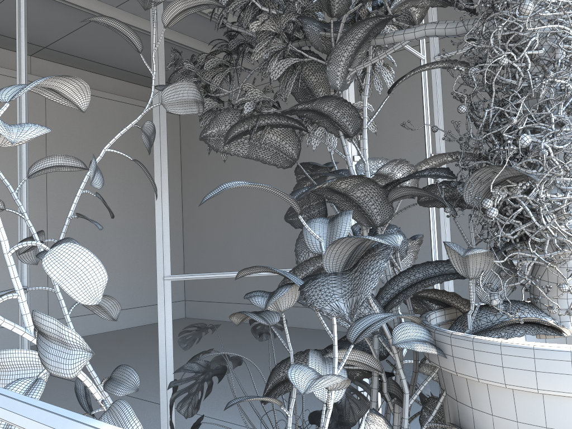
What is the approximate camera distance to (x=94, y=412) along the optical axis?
1051 mm

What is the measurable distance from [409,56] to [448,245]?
613 cm

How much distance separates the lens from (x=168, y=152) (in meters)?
9.03

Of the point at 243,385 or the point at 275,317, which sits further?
the point at 243,385

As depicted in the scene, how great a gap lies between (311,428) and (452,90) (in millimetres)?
4458

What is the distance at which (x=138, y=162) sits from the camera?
111 cm

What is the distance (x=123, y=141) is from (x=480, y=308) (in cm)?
803

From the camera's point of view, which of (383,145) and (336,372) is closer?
(336,372)

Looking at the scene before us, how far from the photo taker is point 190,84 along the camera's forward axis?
3.56 feet

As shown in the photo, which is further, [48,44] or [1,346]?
[48,44]

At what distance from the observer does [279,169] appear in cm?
779

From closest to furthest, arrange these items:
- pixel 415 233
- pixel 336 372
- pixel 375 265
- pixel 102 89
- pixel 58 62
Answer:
pixel 375 265, pixel 336 372, pixel 415 233, pixel 58 62, pixel 102 89

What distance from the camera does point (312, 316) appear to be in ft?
24.1

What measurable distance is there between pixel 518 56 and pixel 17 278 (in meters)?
0.95

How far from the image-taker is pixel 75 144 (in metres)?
7.63

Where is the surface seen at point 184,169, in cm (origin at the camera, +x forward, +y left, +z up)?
(919, 189, 83)

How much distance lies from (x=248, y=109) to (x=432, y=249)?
1.63 meters

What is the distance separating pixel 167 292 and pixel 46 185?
20.3 feet

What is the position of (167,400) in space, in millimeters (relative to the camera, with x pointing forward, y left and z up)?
(1850, 441, -696)

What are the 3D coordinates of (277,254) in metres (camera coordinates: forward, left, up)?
(7.77, 0.13, -0.63)

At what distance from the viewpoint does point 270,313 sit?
104cm

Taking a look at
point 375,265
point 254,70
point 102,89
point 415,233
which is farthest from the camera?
point 102,89

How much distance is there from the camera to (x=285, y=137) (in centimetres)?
148
